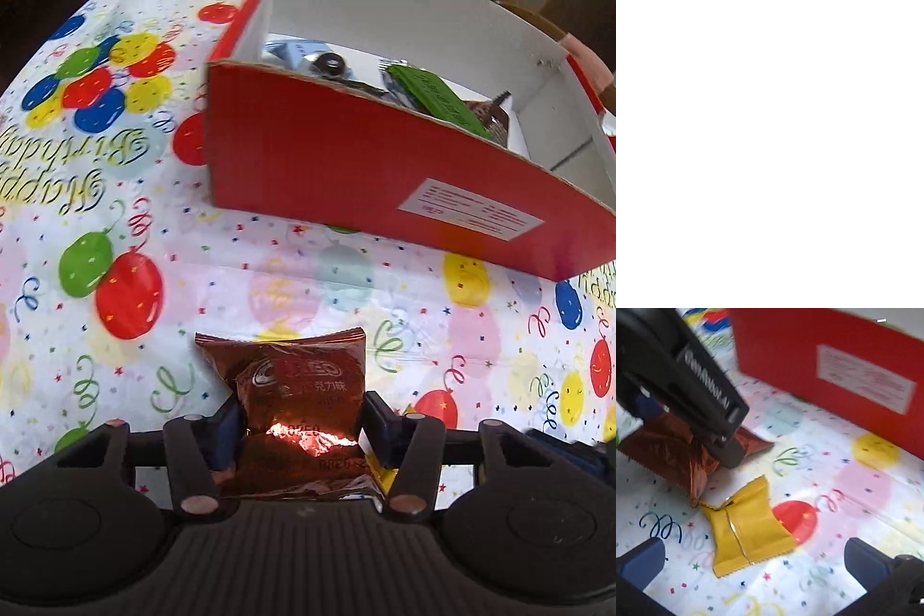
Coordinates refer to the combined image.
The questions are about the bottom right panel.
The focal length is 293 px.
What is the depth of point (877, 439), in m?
0.244
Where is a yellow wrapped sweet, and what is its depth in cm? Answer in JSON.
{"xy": [747, 531], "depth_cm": 18.9}
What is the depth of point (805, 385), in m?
0.262
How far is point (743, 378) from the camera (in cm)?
30.8
